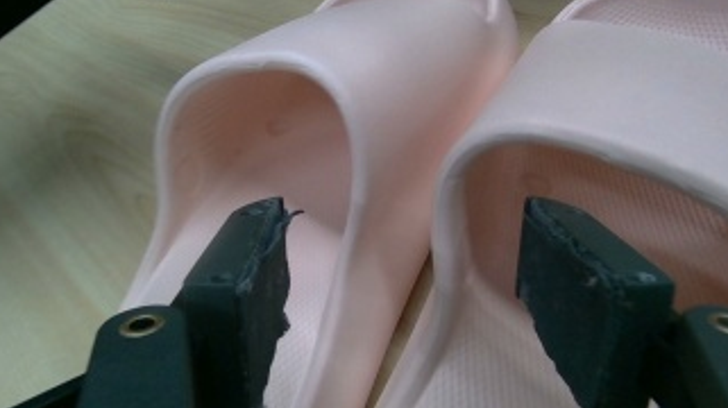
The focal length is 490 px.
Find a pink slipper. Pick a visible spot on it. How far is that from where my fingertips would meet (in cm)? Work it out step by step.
Where the fingertips would meet: pixel (403, 236), depth ~ 11.2 cm
Pink slipper: pixel (373, 66), depth ~ 14.1 cm
Ahead = object depth - fingertip depth = 14.1 - 11.2 = 2.9 cm
Right of the fingertips ~ -0.6 cm
Down from the fingertips ~ -4.7 cm
Total distance = sqrt(ahead**2 + right**2 + down**2) = sqrt(2.9**2 + (-0.6)**2 + (-4.7)**2) = 5.6 cm
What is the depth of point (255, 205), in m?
0.10
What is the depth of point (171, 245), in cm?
18.3
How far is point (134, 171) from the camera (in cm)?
25.4
